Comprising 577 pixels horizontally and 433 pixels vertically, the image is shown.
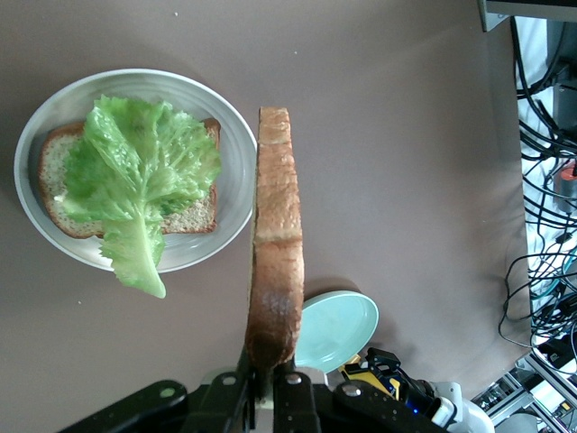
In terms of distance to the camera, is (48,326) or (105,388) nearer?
(48,326)

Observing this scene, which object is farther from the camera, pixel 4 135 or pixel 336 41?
pixel 336 41

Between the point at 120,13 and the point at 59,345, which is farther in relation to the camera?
the point at 59,345

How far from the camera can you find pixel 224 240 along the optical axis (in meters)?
0.375

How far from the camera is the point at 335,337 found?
594 mm

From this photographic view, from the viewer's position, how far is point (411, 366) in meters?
0.811

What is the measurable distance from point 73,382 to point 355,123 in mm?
459

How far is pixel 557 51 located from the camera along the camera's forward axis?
429 mm

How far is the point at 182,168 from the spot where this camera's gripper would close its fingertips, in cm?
18.7

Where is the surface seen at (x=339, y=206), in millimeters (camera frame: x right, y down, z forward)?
(60, -18, 440)

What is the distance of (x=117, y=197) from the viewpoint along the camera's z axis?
0.902 feet

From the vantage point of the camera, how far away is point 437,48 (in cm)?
37.1

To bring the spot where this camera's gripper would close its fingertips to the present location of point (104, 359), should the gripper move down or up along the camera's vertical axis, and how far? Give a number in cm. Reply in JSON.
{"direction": "down", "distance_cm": 10.9}

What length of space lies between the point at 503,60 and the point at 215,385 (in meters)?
0.479

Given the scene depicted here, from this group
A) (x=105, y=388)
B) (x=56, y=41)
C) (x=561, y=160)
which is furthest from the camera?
(x=561, y=160)

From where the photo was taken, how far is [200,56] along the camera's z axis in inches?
11.38

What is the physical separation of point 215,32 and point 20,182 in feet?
0.632

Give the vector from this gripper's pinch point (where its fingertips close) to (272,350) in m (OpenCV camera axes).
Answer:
(0.004, -0.018, -0.047)

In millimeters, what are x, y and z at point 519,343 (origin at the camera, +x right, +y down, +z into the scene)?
(683, 368, 1036)

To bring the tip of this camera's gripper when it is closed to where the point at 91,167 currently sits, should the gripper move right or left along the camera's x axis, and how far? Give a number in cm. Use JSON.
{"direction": "left", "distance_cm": 14.2}

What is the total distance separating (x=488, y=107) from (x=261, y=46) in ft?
1.035

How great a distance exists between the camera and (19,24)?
0.236 metres

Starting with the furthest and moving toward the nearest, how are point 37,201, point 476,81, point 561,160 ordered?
point 561,160
point 476,81
point 37,201

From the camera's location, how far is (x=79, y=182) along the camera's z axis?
0.881ft

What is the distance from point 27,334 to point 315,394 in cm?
38.8

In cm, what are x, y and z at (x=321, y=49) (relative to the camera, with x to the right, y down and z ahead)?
(2.8, -15.9, 32.3)

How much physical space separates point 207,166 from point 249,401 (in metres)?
0.223
